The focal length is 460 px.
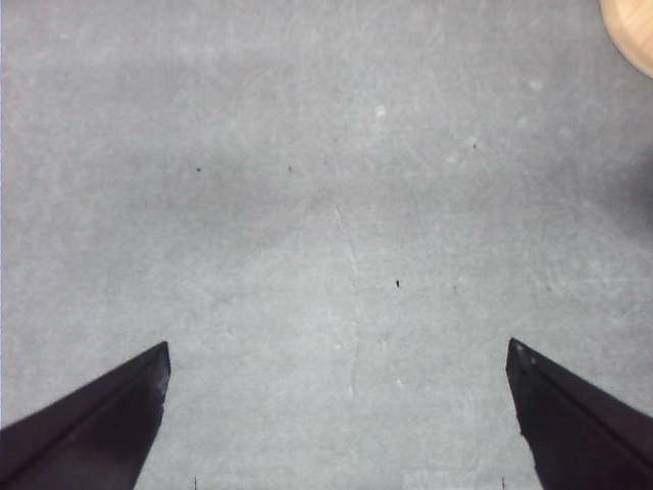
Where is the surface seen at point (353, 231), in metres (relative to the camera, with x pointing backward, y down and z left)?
(-0.362, -0.010, -0.011)

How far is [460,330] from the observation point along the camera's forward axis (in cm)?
35.0

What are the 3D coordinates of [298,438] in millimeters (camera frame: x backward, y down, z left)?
(-342, 143, 30)

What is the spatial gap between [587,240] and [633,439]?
1.028 feet

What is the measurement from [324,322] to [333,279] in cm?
3.3

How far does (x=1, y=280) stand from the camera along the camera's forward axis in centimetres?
36.2

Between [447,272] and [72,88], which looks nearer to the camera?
[447,272]

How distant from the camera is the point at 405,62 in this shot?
0.38 m

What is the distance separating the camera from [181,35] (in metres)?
0.39

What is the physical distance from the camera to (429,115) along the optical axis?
0.37 m

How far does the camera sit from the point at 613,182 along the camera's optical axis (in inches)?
14.29

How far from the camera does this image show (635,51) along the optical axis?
1.201 ft

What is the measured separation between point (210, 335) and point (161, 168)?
138 mm

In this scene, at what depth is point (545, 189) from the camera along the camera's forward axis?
36.3 centimetres

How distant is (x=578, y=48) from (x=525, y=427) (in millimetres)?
367

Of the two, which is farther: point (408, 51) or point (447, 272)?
point (408, 51)

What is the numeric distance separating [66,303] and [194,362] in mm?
110

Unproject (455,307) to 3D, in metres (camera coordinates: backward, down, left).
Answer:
(-0.353, 0.048, -0.088)

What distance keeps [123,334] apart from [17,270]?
10.0cm

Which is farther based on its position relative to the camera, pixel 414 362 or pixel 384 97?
pixel 384 97

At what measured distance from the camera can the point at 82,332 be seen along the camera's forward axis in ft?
1.17
